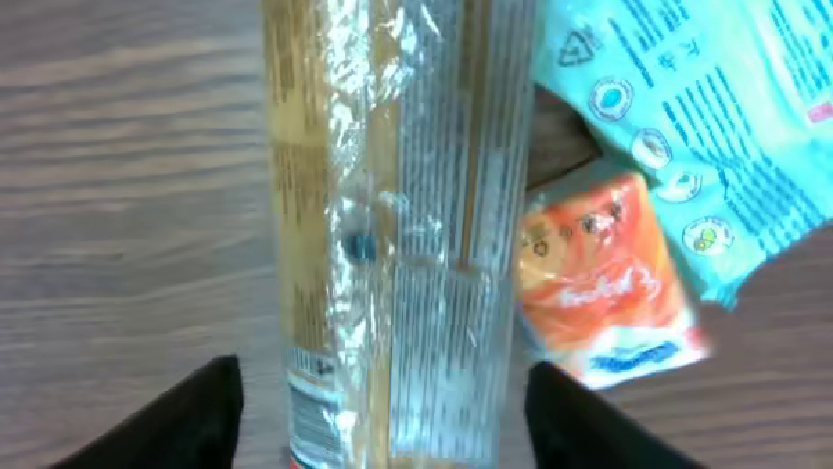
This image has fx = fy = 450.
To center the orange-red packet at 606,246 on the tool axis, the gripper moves sixty-eight millimetres to the right and six millimetres up.
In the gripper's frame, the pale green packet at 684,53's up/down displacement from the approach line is sixty-one millimetres up.
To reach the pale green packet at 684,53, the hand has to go right.
